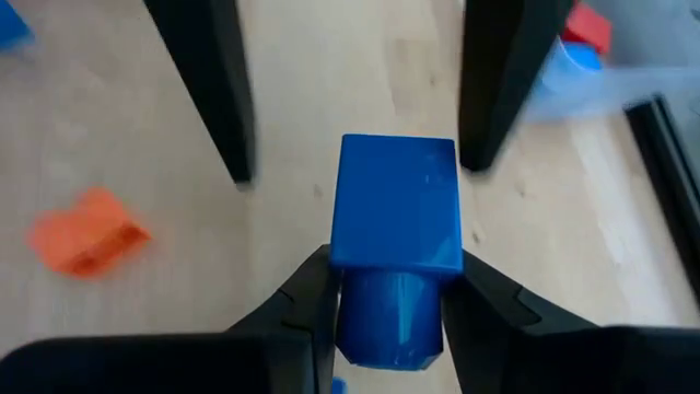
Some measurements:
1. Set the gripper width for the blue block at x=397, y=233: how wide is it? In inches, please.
roughly 1.2 in
